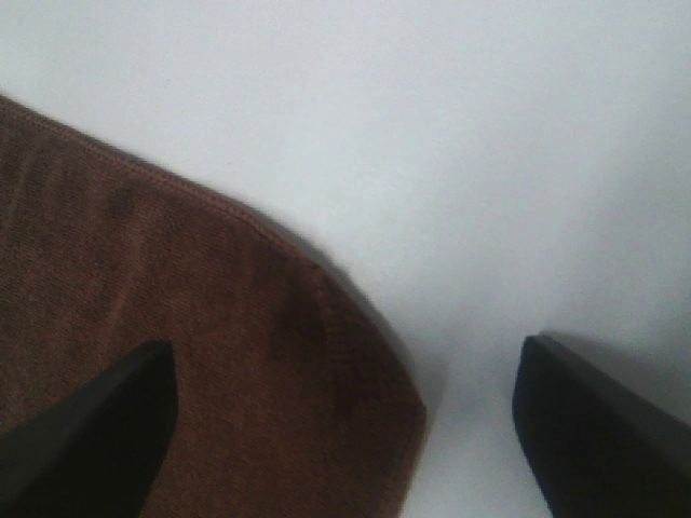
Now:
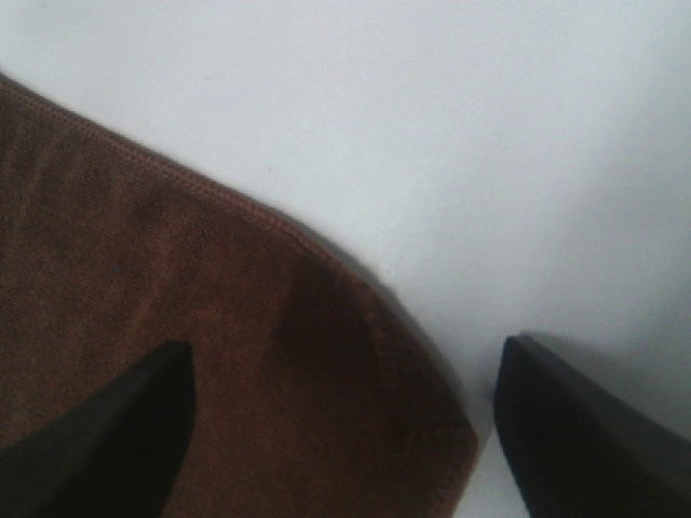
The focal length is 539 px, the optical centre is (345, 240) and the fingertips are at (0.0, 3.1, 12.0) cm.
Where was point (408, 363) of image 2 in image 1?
[355, 337]
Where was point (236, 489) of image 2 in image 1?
[212, 467]
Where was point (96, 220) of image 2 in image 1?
[76, 219]
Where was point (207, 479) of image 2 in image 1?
[186, 459]
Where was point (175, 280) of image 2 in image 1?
[148, 271]
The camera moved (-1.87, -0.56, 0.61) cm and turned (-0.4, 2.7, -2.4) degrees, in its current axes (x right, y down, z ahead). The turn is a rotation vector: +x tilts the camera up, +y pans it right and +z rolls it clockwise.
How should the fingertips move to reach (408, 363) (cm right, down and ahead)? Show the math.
In image 1: (355, 337)
Lens distortion: small
With the camera's turn undone = (355, 337) rotated by (0.4, -2.7, 2.4) degrees = (326, 333)
Disparity in x = 326 - 408 = -82 px
Pixels from centre = 326 - 345 = -19 px
Depth = (focal length * move right - pixels from centre * move ahead) / disparity = (539 * (-1.87) - (-19) * 0.61) / (-82) = (-1007.93 - (-11.59)) / (-82) = -996.34 / (-82) = 12.2 cm
Right of the camera = (x - centre x) * depth / focal length = (408 - 345) * 12.2 / 539 = 1.4 cm
Down from the camera = (y - centre y) * depth / focal length = (363 - 240) * 12.2 / 539 = 2.8 cm
Offset = (right, down, depth) - fingertips = (1.4, 2.8, 12.2) - (0.0, 3.1, 12.0) = (1.4, -0.3, 0.2) cm
Would closing now pinch that exact spot? yes
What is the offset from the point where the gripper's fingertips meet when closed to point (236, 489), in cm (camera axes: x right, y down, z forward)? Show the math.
In image 1: (212, 467)
Lens distortion: small
With the camera's turn undone = (212, 467) rotated by (0.4, -2.7, 2.4) degrees = (176, 459)
Disparity in x = 176 - 236 = -60 px
Pixels from centre = 176 - 345 = -169 px
Depth = (focal length * move right - pixels from centre * move ahead) / disparity = (539 * (-1.87) - (-169) * 0.61) / (-60) = (-1007.93 - (-103.09)) / (-60) = -904.84 / (-60) = 15.1 cm
Right of the camera = (x - centre x) * depth / focal length = (236 - 345) * 15.1 / 539 = -3.1 cm
Down from the camera = (y - centre y) * depth / focal length = (489 - 240) * 15.1 / 539 = 7.0 cm
Offset = (right, down, depth) - fingertips = (-3.1, 7.0, 15.1) - (0.0, 3.1, 12.0) = (-3.1, 3.9, 3.1) cm
Would closing now pinch that exact spot? no
